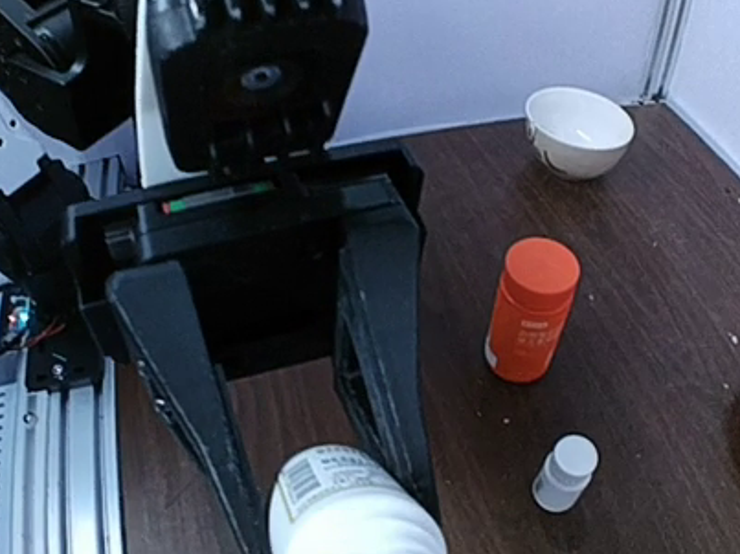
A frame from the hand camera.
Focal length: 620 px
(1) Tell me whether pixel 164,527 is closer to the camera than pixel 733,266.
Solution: yes
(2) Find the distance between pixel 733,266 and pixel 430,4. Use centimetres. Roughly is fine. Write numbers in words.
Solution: forty-two centimetres
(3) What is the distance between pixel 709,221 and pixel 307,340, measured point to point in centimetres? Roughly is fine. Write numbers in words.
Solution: fifty-seven centimetres
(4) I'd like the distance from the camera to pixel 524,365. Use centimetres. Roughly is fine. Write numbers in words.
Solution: forty-five centimetres
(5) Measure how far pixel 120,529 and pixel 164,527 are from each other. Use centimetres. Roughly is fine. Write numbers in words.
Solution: three centimetres
